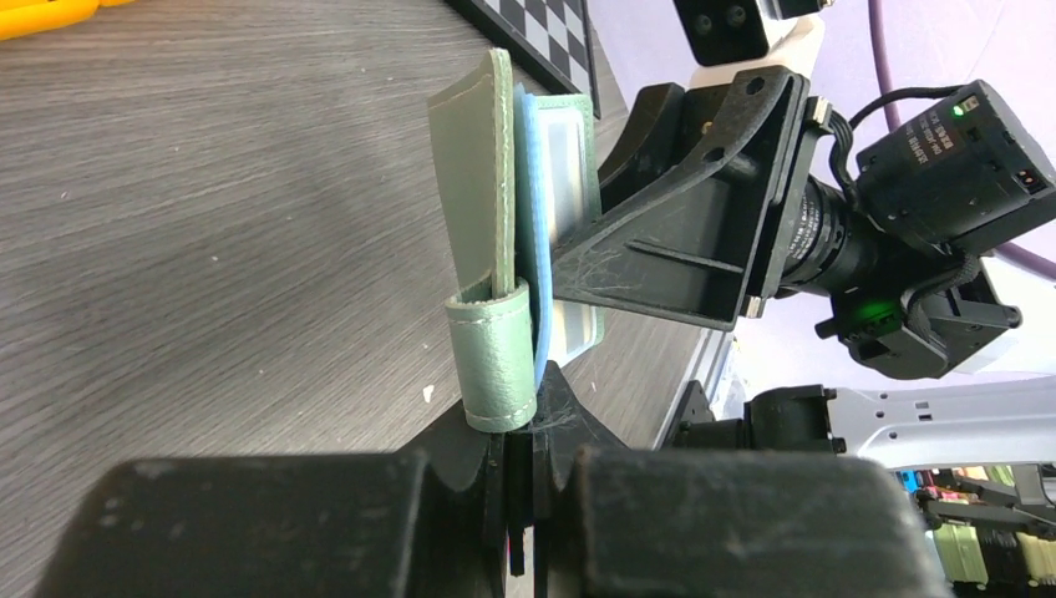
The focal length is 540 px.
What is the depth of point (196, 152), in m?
0.237
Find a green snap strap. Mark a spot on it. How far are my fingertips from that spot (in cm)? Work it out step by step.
Where the fingertips would meet: at (516, 366), depth ≈ 14.9 cm
Green snap strap: at (490, 324), depth ≈ 8.8 cm
Ahead = object depth - fingertip depth = 8.8 - 14.9 = -6.1 cm
Right of the fingertips ≈ -0.3 cm
Down from the fingertips ≈ -1.4 cm
Distance = √(ahead² + right² + down²) = √((-6.1)² + (-0.3)² + (-1.4)²) = 6.3 cm
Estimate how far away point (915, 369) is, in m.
0.288
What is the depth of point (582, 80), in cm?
54.7
